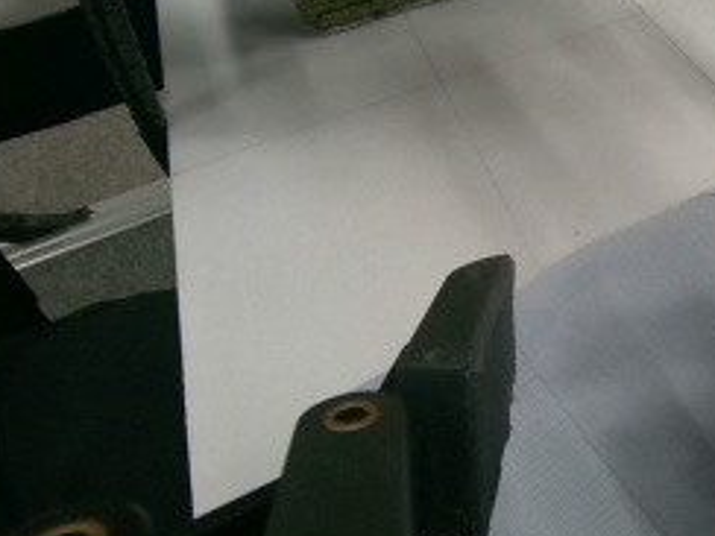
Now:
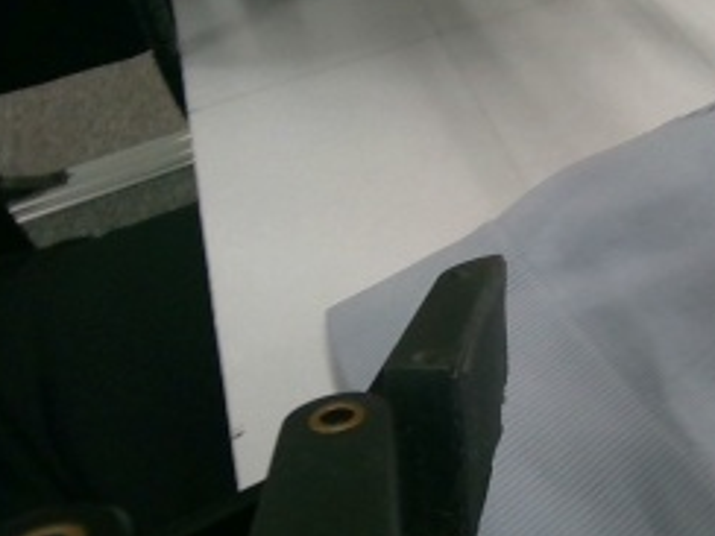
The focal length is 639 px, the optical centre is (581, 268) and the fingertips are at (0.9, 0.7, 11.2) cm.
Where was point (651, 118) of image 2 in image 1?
[674, 174]
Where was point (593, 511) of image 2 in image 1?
out of view
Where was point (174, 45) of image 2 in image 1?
[157, 108]
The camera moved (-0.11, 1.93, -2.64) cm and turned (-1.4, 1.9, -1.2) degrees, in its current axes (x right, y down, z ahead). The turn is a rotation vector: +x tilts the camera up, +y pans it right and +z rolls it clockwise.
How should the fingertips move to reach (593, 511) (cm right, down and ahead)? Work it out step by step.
Match in image 1: out of view, so can't triangulate
Depth ≈ 15.1 cm
Right of the camera = (x - centre x) · depth / focal length = (593 - 581) · 15.1 / 639 = 0.3 cm
Down from the camera = (y - centre y) · depth / focal length = (511 - 268) · 15.1 / 639 = 5.7 cm
Offset = (right, down, depth) - fingertips = (0.3, 5.7, 15.1) - (0.9, 0.7, 11.2) = (-0.6, 5.0, 3.9) cm
Between the fingers? no
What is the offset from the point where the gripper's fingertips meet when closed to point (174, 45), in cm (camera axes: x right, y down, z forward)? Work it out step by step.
Match in image 1: (157, 108)
Lens distortion: small
Without the rotation = (157, 108) rotated by (1.4, -1.9, 1.2) degrees = (127, 78)
Shift in x = 127 - 174 = -47 px
Pixels from centre = 127 - 581 = -454 px
Depth = (focal length · move right - pixels from centre · move ahead) / shift = (639 · (-0.11) - (-454) · (-2.64)) / (-47) = (-70.29 - 1198.56) / (-47) = -1268.85 / (-47) = 27.0 cm
Right of the camera ≈ -17.4 cm
Down from the camera ≈ -9.5 cm
Offset = (right, down, depth) - fingertips = (-17.4, -9.5, 27.0) - (0.9, 0.7, 11.2) = (-18.3, -10.2, 15.8) cm
Between the fingers? no
